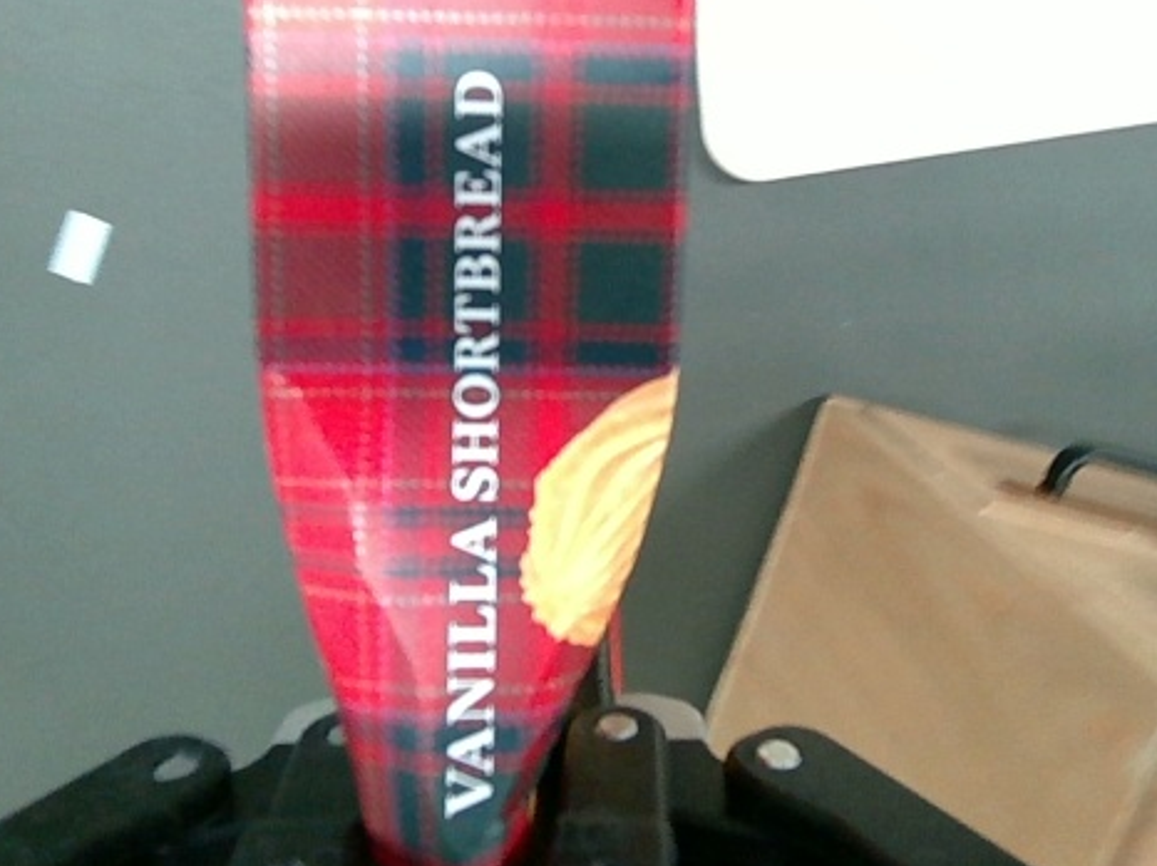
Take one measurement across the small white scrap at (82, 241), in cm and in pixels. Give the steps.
Actual size ≈ 3.8 cm
Edge pixels: (69, 279), (92, 216)
Apparent size = √((92 − 69)² + (279 − 216)²) = 67 px
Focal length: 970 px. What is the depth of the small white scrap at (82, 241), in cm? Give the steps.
Distance = focal length × actual size ÷ apparent size = 970 × 3.8 ÷ 67 = 55.0 cm
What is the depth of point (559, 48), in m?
0.081
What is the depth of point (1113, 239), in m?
0.600
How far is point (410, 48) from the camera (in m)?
0.080
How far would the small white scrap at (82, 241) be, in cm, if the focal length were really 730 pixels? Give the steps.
Distance = focal length × actual size ÷ apparent size = 730 × 3.8 ÷ 67 = 41.4 cm
